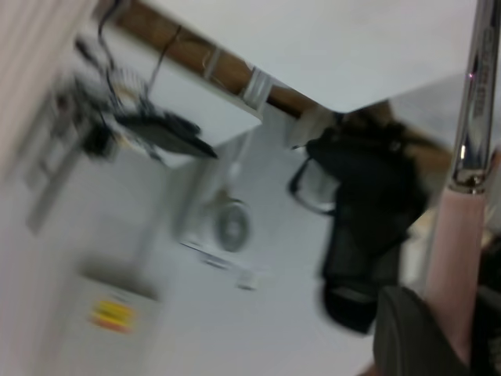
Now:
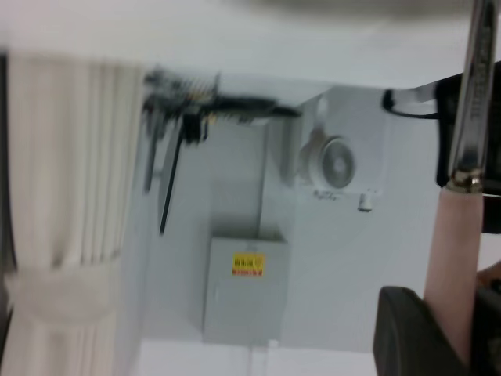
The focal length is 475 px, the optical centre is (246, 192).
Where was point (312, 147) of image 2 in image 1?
[212, 205]
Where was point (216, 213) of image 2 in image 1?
[94, 251]
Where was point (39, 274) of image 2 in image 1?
out of view
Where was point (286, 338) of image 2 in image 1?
out of view
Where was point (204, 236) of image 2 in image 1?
[72, 273]
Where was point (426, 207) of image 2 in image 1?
[301, 297]
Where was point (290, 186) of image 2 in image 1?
[180, 243]
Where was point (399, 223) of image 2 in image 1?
[274, 307]
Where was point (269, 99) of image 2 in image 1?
[191, 128]
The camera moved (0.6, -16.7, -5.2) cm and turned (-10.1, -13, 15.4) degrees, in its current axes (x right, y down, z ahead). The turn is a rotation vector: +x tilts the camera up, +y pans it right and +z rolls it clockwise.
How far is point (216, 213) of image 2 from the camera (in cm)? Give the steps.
In image 1: (94, 251)
Lens distortion: small
With the camera's turn undone = (94, 251) rotated by (10.1, 13, -15.4) degrees = (215, 189)
Shift in y = 189 − 213 = -24 px
Pixels from centre = 189 − 192 = -3 px
Depth = (focal length × move down − pixels from centre × move ahead) ÷ shift = (475 × (-16.7) − (-3) × (-5.2)) ÷ (-24) = (-7932.5 − 15.6) ÷ (-24) = -7948.1 ÷ (-24) = 331.2 cm
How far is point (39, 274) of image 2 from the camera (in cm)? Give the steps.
In image 1: out of view, so can't triangulate
Depth ≈ 72.9 cm
